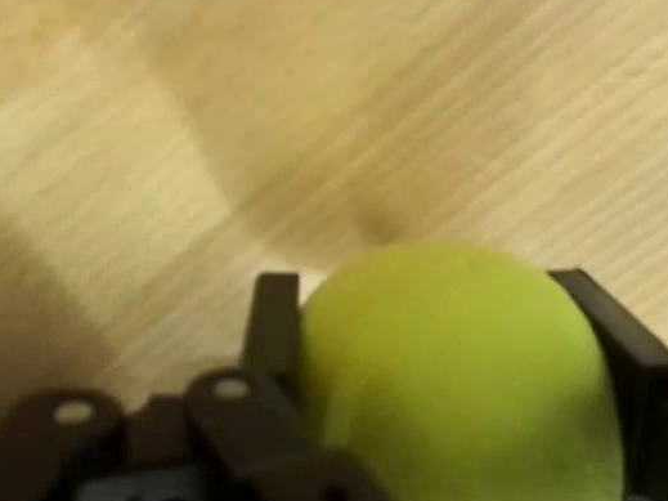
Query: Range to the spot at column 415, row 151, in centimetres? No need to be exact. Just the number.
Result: 18
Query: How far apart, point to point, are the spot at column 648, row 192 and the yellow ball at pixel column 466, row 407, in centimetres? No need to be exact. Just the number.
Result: 8
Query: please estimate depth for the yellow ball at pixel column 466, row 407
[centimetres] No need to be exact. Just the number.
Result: 13
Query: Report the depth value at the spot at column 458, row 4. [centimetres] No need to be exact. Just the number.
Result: 17
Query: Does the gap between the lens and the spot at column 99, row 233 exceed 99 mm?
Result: Yep.
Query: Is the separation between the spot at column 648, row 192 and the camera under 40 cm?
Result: Yep.
